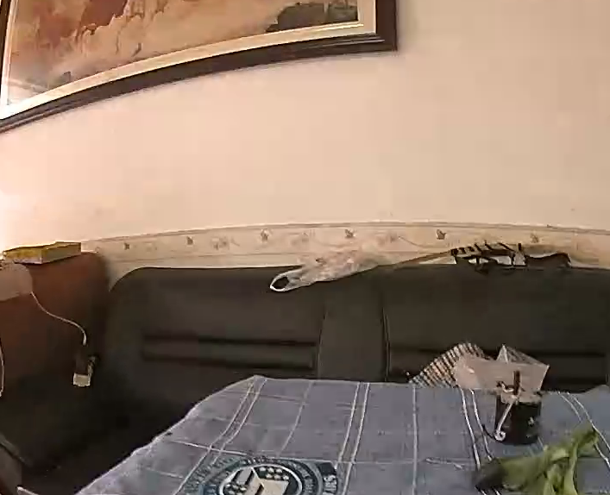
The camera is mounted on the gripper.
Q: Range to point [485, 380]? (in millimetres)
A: 960 mm
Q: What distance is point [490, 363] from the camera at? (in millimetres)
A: 1038 mm
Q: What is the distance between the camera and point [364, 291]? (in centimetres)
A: 149.6 cm
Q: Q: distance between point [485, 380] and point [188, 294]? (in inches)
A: 40.2 in
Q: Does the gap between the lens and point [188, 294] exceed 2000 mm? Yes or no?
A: no
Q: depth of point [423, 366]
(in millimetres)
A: 1371 mm
